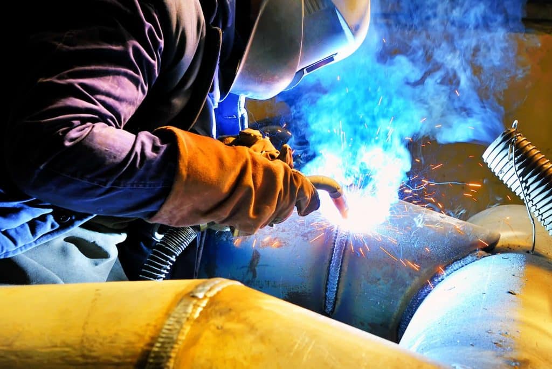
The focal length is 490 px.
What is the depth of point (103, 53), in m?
0.72
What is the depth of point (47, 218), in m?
0.82
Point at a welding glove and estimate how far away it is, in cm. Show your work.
Position in the image: (231, 186)
Edges: (175, 176), (319, 201)
Apparent size = √((319 - 175)² + (201 - 176)²) = 146 px
Actual size ≈ 25.0 cm
Distance = focal length · actual size / apparent size = 490 · 25.0 / 146 = 83.9 cm
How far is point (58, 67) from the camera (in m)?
0.70
